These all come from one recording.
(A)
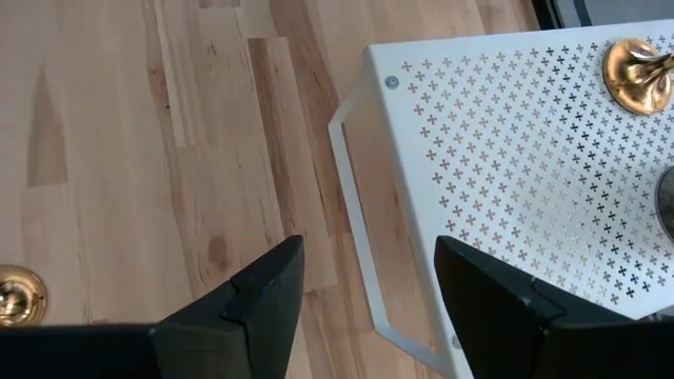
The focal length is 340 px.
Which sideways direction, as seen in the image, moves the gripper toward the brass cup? Right
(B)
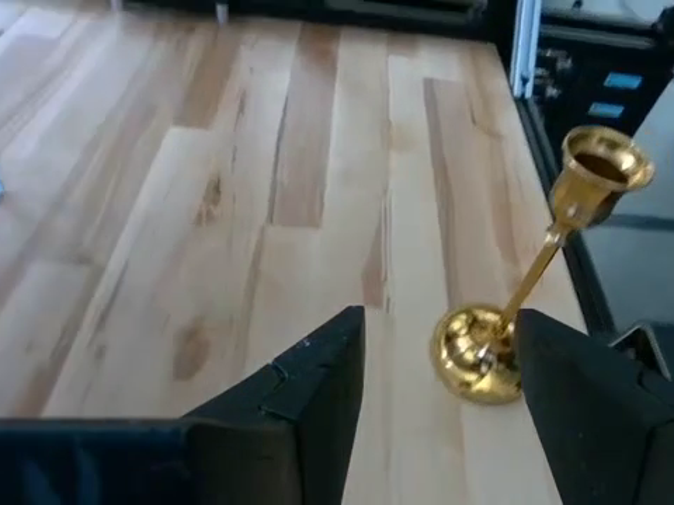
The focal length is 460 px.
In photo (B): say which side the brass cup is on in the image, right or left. Right
